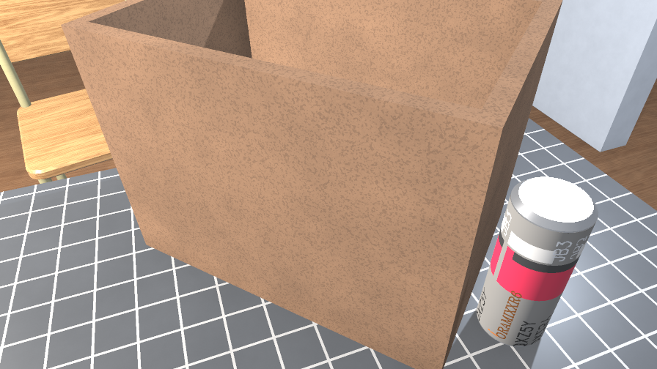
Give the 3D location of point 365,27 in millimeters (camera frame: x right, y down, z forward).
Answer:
(33, -142, 418)

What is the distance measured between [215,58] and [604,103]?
6.564 feet

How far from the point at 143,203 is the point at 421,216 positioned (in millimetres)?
266

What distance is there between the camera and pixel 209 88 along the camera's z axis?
285mm

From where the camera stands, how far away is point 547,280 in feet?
1.014

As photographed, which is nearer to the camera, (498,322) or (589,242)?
(498,322)

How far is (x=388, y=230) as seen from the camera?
0.919ft

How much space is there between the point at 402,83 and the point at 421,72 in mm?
23

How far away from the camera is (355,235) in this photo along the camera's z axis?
29.7 centimetres

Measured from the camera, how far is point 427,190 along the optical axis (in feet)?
0.812

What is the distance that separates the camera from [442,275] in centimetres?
27.9

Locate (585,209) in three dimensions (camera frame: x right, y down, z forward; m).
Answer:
(0.161, 0.015, 0.290)

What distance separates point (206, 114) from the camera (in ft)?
0.986

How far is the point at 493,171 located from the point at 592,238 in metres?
0.293

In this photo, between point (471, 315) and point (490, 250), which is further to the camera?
point (490, 250)

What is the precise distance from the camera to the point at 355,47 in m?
0.434

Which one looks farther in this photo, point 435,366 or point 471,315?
point 471,315
